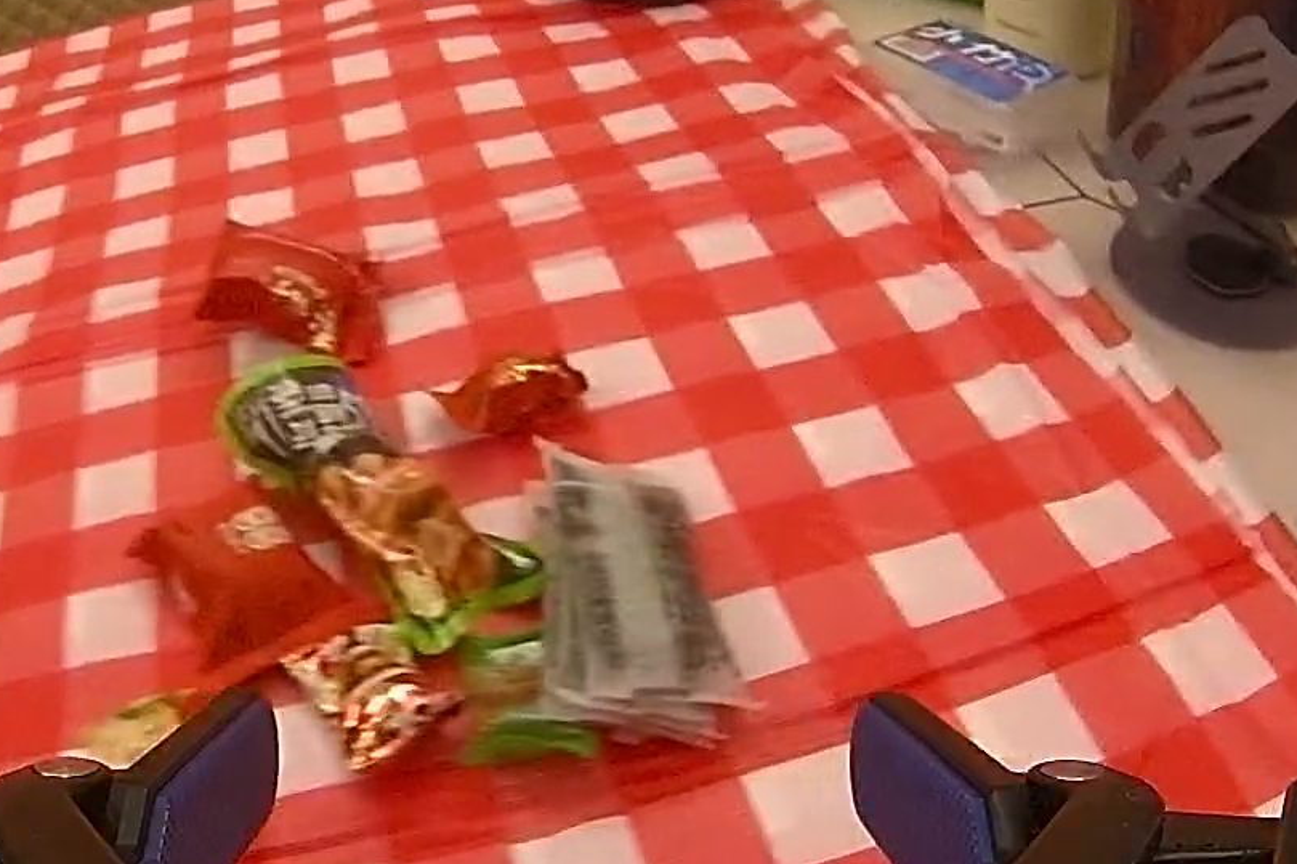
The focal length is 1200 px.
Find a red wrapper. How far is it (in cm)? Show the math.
Location: (287, 287)
Edge pixels: (212, 267), (377, 314)
Size in the image = sqrt((377 - 212)**2 + (314 - 267)**2) = 172 px
Physical size ~ 5.9 cm
Distance = focal length * physical size / size in the image = 1200 * 5.9 / 172 = 41.2 cm
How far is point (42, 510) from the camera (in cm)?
35.7
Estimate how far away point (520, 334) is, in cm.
39.9
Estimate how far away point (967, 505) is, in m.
0.32
